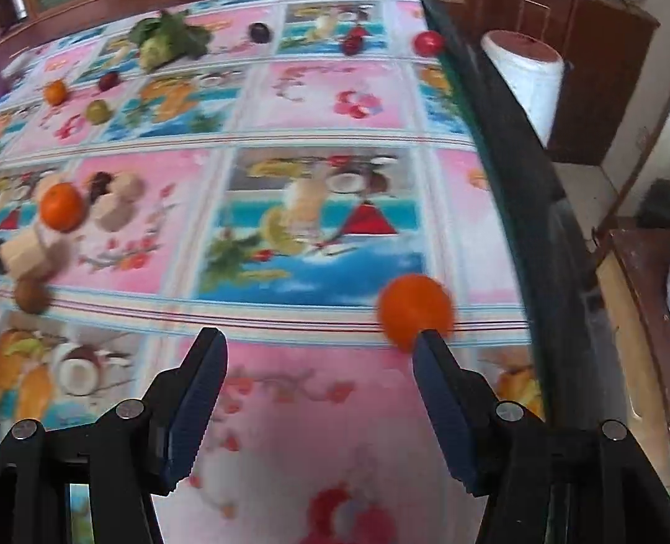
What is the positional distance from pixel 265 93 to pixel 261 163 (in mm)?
101

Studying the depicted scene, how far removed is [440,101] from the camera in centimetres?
29.6

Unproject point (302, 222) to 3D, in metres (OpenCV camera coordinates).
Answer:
(-0.019, -0.029, 0.222)

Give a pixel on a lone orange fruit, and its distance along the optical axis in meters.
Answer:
(415, 309), 0.157 meters

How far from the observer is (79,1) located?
895mm

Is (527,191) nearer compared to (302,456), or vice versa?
(302,456)

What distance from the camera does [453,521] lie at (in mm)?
129

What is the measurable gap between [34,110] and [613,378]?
61.9cm

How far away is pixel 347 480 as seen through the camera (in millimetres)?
142

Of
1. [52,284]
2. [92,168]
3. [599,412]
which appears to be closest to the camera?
[599,412]

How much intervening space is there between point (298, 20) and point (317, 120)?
0.731ft

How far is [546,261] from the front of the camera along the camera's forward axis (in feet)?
0.633

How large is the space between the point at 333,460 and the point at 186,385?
88mm

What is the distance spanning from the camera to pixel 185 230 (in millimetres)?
220

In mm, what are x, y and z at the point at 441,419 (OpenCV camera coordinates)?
(27, 37, 89)

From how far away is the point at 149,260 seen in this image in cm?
20.8

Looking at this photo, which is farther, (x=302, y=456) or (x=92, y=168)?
(x=92, y=168)

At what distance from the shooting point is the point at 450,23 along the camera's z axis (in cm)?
38.7
